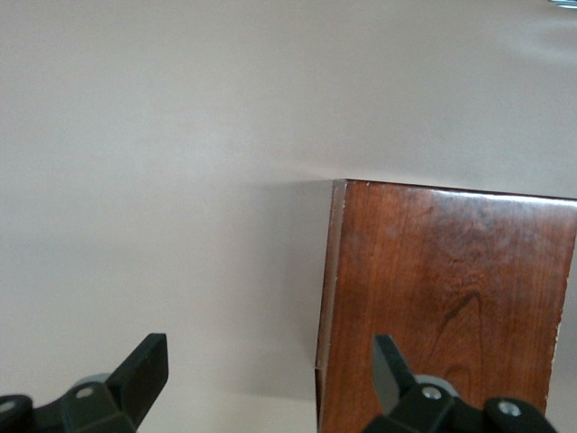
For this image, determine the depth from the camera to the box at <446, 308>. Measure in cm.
39.6 cm, roughly.
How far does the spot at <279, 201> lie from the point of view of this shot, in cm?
60.7 cm or so.
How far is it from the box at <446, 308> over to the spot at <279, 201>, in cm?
I get 31.8 cm.
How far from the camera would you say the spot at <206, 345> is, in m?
Approximately 0.643 m.
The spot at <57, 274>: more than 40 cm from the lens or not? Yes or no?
yes
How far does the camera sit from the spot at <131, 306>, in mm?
643 mm from the camera.
